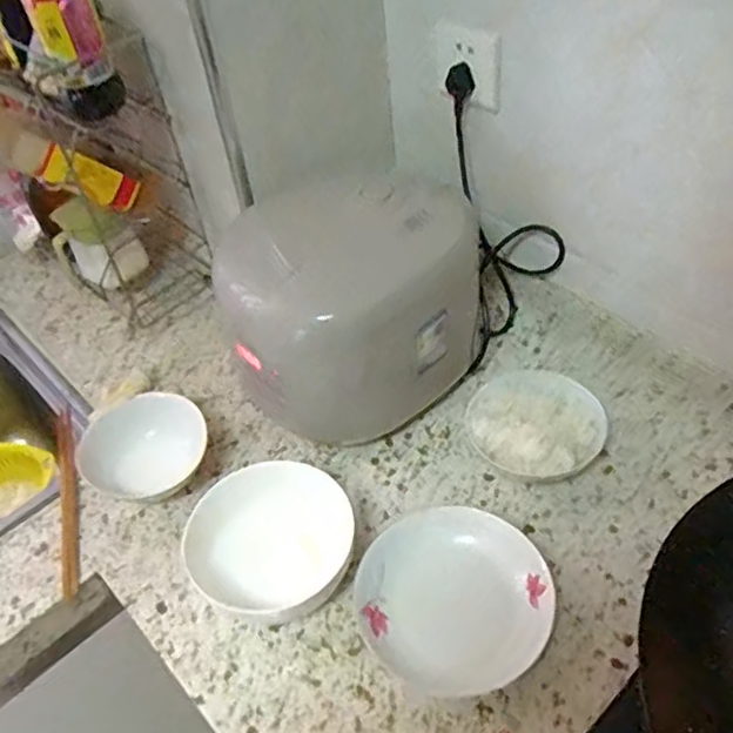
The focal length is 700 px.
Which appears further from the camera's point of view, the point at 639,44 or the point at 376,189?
the point at 376,189

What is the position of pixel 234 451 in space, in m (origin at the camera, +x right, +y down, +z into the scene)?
(-0.148, 0.095, 0.787)

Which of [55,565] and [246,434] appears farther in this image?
[246,434]

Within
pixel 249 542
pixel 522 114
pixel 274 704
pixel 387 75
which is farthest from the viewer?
pixel 387 75

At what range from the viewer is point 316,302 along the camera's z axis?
665mm

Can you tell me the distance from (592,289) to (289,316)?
362mm

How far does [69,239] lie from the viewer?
88.3cm

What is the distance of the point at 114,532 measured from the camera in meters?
0.73

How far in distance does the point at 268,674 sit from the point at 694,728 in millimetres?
338

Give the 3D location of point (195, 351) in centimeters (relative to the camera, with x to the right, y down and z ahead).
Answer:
(-21.7, -1.9, 89.3)

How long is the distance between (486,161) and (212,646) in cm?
59.3

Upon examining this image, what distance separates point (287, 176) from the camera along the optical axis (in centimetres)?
86.4

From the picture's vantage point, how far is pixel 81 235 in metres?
0.88

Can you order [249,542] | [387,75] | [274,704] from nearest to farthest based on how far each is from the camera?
1. [274,704]
2. [249,542]
3. [387,75]

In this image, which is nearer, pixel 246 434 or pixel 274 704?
pixel 274 704

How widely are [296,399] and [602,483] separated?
0.32 metres

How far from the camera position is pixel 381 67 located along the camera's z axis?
34.16 inches

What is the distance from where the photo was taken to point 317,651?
62.2cm

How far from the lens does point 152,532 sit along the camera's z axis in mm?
721

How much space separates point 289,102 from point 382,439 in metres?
0.41

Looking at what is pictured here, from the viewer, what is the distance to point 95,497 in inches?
29.42

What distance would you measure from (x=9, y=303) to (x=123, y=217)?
0.27 meters

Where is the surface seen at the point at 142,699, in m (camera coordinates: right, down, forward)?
(-0.354, 0.526, 1.112)
